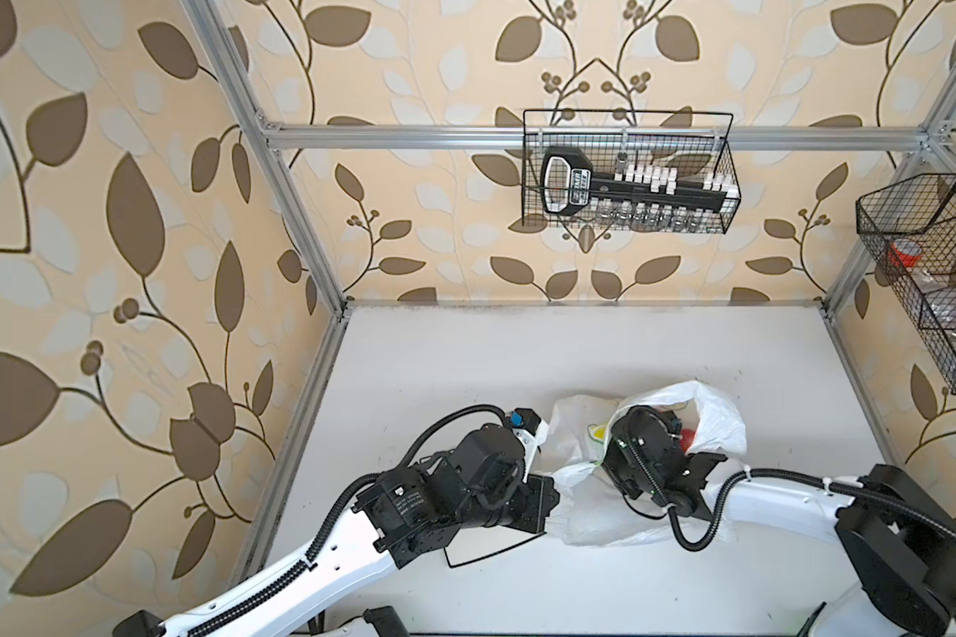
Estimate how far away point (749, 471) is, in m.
0.586
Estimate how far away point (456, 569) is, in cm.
83.9
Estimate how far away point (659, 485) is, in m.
0.677
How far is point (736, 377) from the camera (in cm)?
109.8
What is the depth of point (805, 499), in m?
0.522
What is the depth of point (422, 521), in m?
0.487
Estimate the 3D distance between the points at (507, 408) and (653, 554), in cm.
30.6
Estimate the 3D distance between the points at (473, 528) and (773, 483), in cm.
32.9
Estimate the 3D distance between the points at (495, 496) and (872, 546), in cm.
35.7
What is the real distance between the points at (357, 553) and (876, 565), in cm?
45.8
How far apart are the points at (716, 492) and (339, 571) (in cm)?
41.2
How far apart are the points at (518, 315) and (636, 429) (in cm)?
58.6
